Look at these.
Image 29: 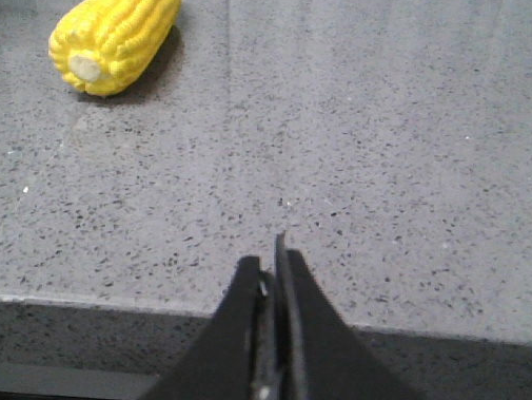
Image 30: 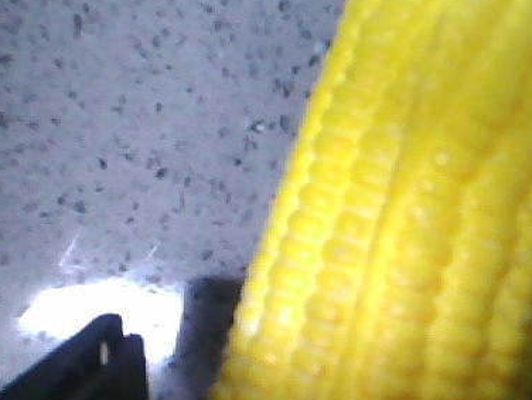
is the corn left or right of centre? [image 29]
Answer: Left.
